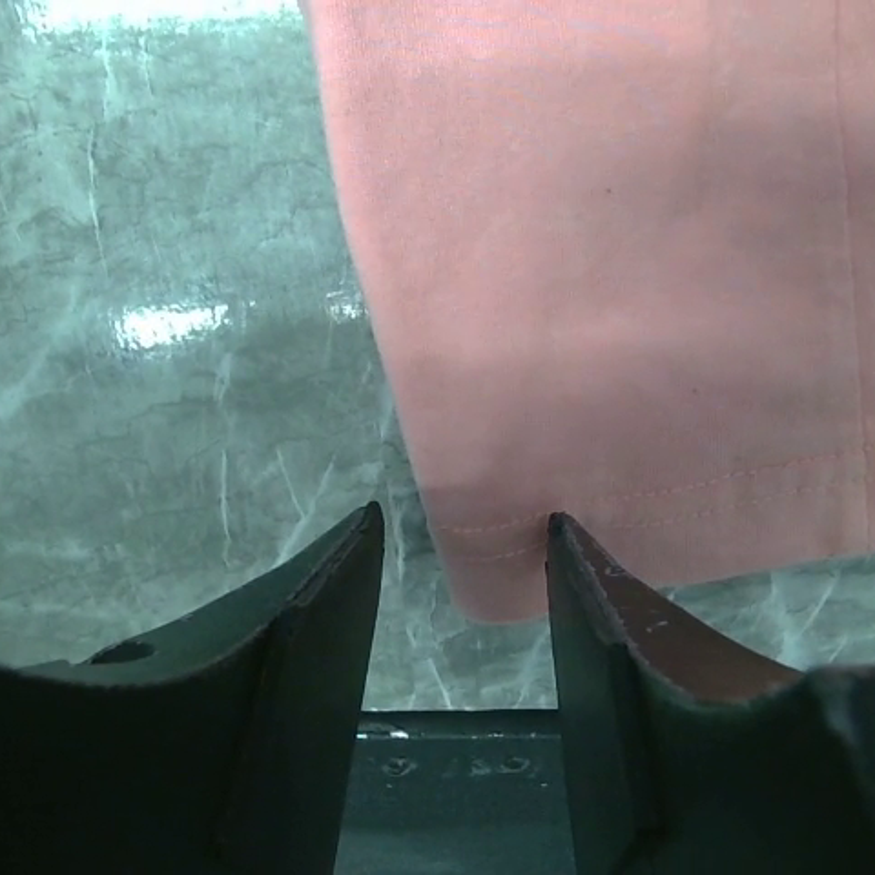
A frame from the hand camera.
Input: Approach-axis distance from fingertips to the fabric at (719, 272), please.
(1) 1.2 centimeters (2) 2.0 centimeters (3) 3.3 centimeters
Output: (3)
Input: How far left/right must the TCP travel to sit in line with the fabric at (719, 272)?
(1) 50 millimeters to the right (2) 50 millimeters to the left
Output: (1)
